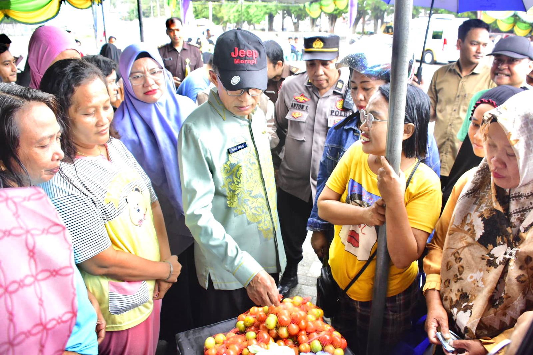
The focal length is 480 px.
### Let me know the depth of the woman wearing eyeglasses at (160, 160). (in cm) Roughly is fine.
The camera is 202 cm from the woman wearing eyeglasses at (160, 160).

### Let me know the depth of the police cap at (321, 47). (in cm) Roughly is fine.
The camera is 255 cm from the police cap at (321, 47).

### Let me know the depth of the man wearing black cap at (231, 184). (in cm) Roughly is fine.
The camera is 176 cm from the man wearing black cap at (231, 184).

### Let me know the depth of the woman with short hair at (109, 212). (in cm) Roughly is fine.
The camera is 152 cm from the woman with short hair at (109, 212).

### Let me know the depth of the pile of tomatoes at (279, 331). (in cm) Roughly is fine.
The camera is 146 cm from the pile of tomatoes at (279, 331).

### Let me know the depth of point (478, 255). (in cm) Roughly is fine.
The camera is 135 cm from point (478, 255).

